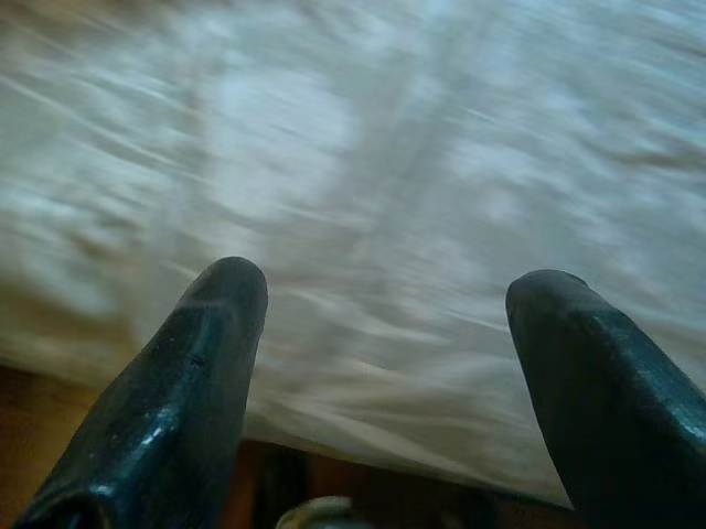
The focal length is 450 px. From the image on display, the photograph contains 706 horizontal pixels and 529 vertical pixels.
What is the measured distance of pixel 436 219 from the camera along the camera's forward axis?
311mm

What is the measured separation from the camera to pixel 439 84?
1.109 ft

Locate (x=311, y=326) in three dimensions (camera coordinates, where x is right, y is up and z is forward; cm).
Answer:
(-2.8, -4.1, 28.6)

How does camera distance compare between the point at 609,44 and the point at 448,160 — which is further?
the point at 609,44

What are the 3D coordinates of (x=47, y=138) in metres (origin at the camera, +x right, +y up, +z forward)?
(-0.194, 0.079, 0.281)

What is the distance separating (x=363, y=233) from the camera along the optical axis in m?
0.30

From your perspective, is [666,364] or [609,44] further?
[609,44]

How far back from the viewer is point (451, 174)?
0.32m

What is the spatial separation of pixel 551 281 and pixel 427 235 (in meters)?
0.22

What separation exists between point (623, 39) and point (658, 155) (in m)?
0.11

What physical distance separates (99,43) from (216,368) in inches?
12.74

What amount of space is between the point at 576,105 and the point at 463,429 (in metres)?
0.27

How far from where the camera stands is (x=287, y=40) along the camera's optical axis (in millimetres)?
325

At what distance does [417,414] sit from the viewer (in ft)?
0.97

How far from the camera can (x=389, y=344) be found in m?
0.29

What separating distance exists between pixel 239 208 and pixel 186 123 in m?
0.07

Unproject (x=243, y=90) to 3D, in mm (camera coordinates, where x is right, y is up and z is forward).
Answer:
(-77, 120, 309)

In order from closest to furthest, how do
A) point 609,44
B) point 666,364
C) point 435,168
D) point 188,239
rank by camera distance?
point 666,364, point 188,239, point 435,168, point 609,44

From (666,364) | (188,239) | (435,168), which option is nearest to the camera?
(666,364)

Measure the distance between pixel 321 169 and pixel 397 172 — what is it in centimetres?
5.4

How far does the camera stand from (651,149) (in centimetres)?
35.8

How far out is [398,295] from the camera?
0.30 meters

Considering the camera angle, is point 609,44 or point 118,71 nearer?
point 118,71
